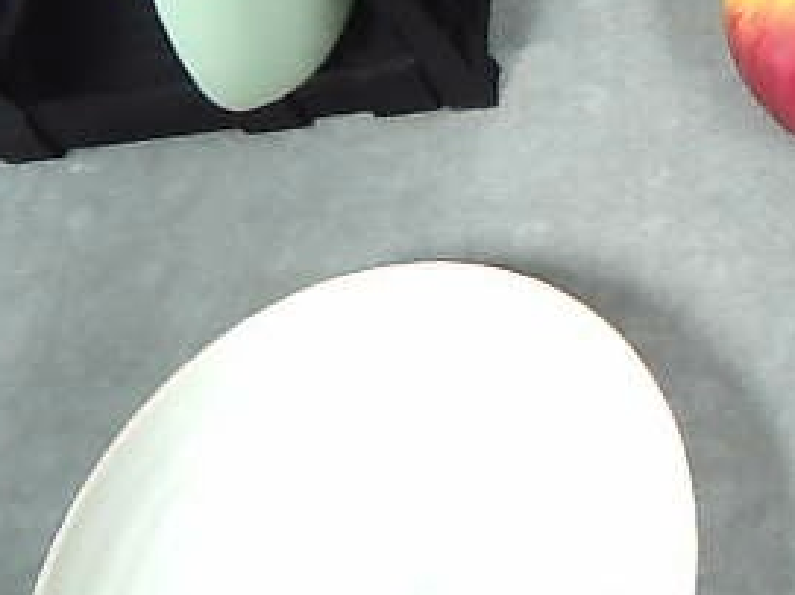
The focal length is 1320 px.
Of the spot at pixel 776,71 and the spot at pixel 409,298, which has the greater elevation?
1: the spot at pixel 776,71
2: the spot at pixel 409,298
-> 1: the spot at pixel 776,71
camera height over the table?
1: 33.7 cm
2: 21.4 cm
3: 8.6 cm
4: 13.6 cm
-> 1: 33.7 cm
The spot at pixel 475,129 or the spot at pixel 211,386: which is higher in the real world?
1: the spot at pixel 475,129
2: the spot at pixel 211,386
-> 2: the spot at pixel 211,386
